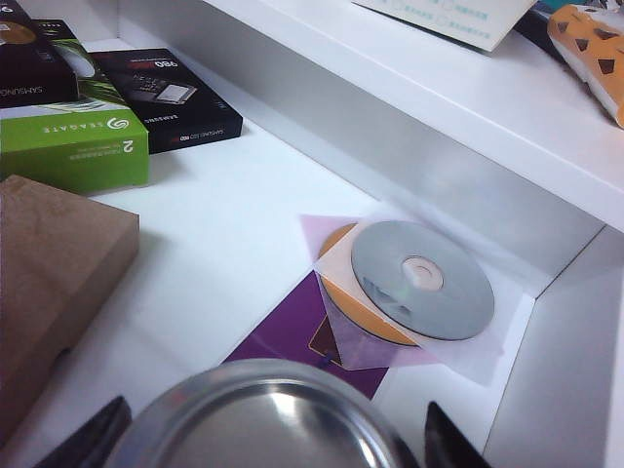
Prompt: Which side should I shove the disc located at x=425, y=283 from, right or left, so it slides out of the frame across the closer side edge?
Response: left

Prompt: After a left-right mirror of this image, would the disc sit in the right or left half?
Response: left

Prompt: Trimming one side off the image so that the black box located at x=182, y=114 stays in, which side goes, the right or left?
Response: right

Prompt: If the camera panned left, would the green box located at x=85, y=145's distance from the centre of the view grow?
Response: no

